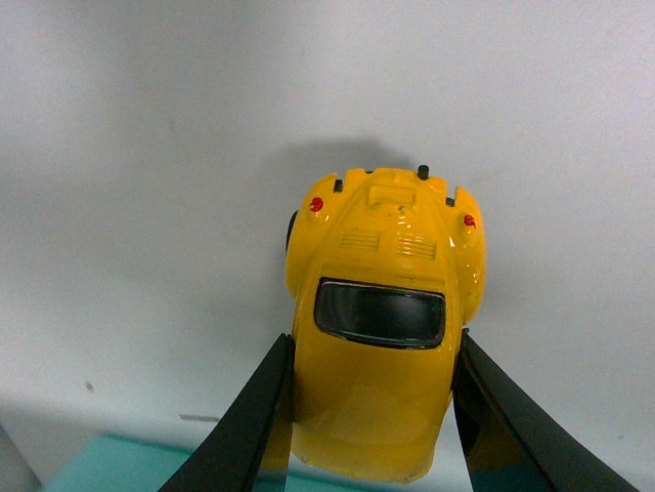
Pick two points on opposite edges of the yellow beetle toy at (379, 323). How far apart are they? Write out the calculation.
Actual size ≈ 3.5 cm
Edges: (294, 323), (464, 323)
Size in pixels = 464 - 294 = 170 px
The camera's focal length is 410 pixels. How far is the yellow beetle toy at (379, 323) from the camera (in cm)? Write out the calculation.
Depth = focal length · actual size / size in pixels = 410 · 3.5 / 170 = 8.4 cm
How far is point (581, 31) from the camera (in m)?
0.10
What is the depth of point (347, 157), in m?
0.12
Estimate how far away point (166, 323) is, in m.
0.17
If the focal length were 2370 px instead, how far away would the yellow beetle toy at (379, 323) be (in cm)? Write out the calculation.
Depth = focal length · actual size / size in pixels = 2370 · 3.5 / 170 = 48.8 cm
